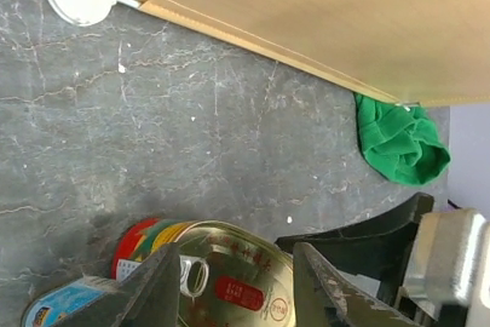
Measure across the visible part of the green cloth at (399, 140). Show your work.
Real span ≈ 8.5 cm
Opposite edges: (391, 179), (406, 108)
Apparent span = √((406 − 391)² + (179 − 108)²) = 73 px
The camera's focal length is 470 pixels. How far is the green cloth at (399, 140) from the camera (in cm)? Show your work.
Distance from the camera = focal length × real span ÷ apparent span = 470 × 8.5 ÷ 73 = 54.7 cm
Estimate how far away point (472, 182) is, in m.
0.781
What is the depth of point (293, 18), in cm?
27.1
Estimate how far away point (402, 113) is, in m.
0.508
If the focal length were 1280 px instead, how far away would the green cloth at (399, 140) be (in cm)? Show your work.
Distance from the camera = focal length × real span ÷ apparent span = 1280 × 8.5 ÷ 73 = 149.0 cm
